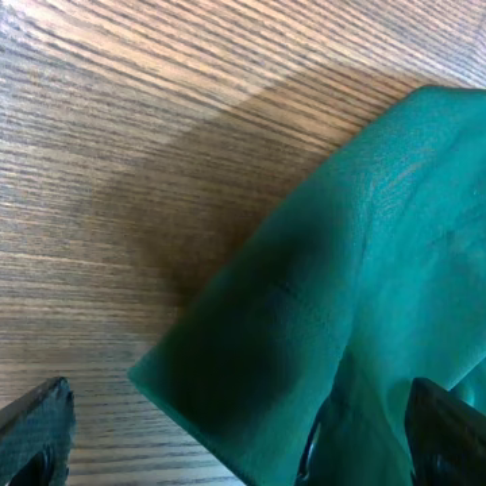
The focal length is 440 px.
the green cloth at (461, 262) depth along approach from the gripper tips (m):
0.092
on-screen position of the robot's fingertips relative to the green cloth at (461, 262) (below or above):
below
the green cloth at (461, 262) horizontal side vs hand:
right
